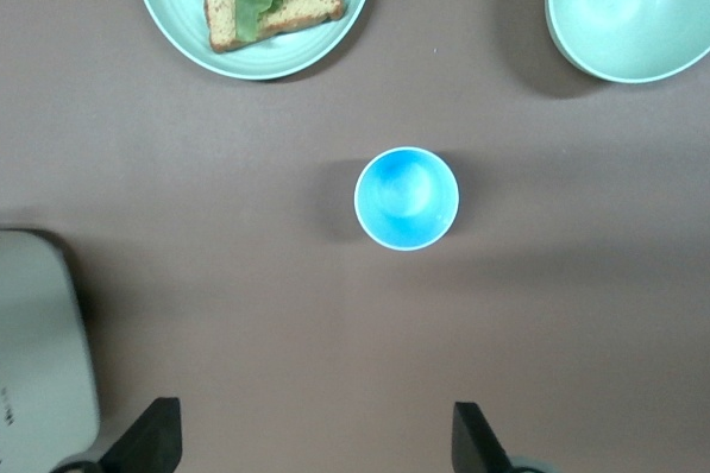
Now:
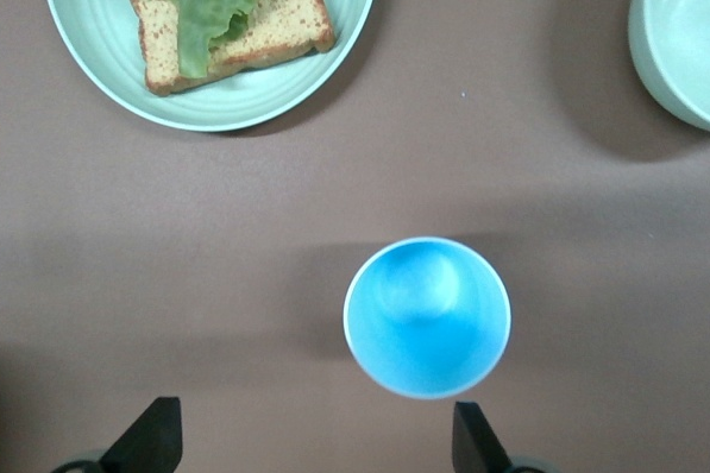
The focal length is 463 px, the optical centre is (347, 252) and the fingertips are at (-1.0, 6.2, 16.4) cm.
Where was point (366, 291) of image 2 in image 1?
[367, 190]
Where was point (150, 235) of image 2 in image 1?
[211, 157]
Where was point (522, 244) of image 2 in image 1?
[475, 158]
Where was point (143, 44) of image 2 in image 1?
[207, 16]
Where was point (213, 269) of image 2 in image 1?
[257, 180]
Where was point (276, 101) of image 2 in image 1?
[302, 57]
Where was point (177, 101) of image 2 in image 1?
[230, 57]
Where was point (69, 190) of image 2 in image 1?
[150, 124]
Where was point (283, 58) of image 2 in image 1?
[307, 25]
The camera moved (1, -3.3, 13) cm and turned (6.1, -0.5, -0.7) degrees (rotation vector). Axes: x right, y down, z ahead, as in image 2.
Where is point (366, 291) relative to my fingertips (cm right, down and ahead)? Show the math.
Match in image 1: (367, 190)
Lens distortion: small
Corrected for the turn = (367, 190) rotated by (-6.1, 0.5, 0.7) degrees = (371, 240)
Shift in y = 240 − 291 = -51 px
Pixels from centre = 240 − 252 = -12 px
Depth = (focal length × move down − pixels from centre × move ahead) / shift = (463 × (-3.3) − (-12) × 13) / (-51) = (-1527.9 − (-156)) / (-51) = -1371.9 / (-51) = 26.9 cm
Right of the camera = (x − centre x) × depth / focal length = (366 − 347) × 26.9 / 463 = 1.1 cm
Down from the camera = (y − centre y) × depth / focal length = (291 − 252) × 26.9 / 463 = 2.3 cm
Offset = (right, down, depth) − fingertips = (1.1, 2.3, 26.9) − (-1.0, 6.2, 16.4) = (2.1, -3.9, 10.5) cm
Is that point where the fingertips would close? no
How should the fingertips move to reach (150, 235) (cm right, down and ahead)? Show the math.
Match in image 1: (211, 157)
Lens distortion: small
Corrected for the turn = (211, 157) rotated by (-6.1, 0.5, 0.7) degrees = (218, 206)
Shift in x = 218 − 150 = 68 px
Pixels from centre = 218 − 347 = -129 px
Depth = (focal length × move right − pixels from centre × move ahead) / shift = (463 × 1 − (-129) × 13) / 68 = (463 − (-1677)) / 68 = 2140 / 68 = 31.5 cm
Right of the camera = (x − centre x) × depth / focal length = (150 − 347) × 31.5 / 463 = -13.4 cm
Down from the camera = (y − centre y) × depth / focal length = (235 − 252) × 31.5 / 463 = -1.2 cm
Offset = (right, down, depth) − fingertips = (-13.4, -1.2, 31.5) − (-1.0, 6.2, 16.4) = (-12.4, -7.4, 15.1) cm
Is that point where the fingertips would close? no
